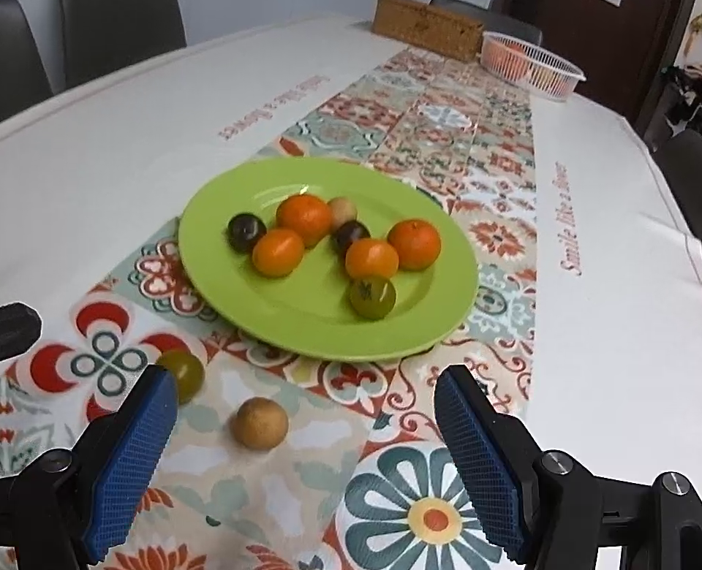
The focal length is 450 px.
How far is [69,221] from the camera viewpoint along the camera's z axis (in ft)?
1.007

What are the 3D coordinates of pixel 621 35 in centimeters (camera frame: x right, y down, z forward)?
(146.5, -125.3, 178.7)

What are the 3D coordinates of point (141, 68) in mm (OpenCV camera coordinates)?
(-307, -320, 561)

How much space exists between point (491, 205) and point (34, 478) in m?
0.456

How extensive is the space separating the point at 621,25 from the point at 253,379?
8.306ft

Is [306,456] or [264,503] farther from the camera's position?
[306,456]

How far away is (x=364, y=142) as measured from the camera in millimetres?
498

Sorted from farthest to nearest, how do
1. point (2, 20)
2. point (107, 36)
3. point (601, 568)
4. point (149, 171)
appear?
1. point (107, 36)
2. point (2, 20)
3. point (149, 171)
4. point (601, 568)

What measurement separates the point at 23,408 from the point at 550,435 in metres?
0.317

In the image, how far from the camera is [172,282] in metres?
0.286

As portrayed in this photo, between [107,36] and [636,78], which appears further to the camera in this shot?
[636,78]

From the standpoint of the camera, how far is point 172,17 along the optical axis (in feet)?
3.339

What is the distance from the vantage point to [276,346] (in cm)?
24.7

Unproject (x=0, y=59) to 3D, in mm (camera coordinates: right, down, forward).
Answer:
(-668, -425, 588)

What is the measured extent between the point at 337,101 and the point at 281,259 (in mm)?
368

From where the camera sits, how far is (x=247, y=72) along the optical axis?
60.4 centimetres

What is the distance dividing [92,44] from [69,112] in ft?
2.001

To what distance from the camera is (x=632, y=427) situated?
27.8cm

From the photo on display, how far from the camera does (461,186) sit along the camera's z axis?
47.1 cm

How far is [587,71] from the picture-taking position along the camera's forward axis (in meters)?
1.983

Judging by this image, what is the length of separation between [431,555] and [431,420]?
83mm

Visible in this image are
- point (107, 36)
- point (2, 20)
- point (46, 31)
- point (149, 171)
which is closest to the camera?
point (149, 171)

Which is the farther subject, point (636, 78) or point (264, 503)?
point (636, 78)
